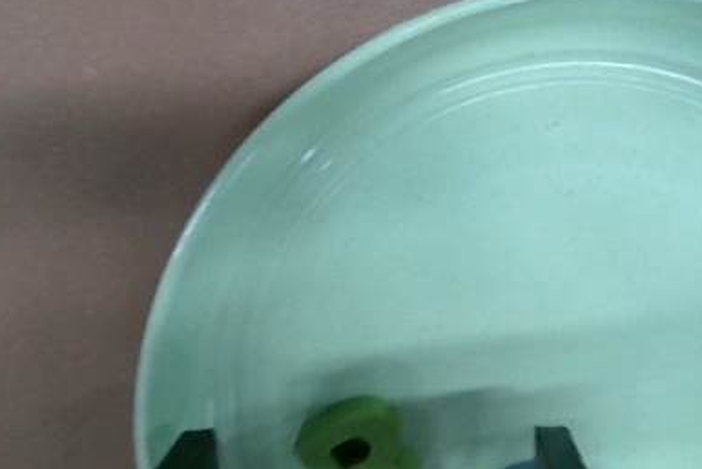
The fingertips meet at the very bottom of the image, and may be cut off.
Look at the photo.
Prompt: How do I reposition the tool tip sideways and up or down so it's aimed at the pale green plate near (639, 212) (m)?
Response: 0.062 m right and 0.055 m up.

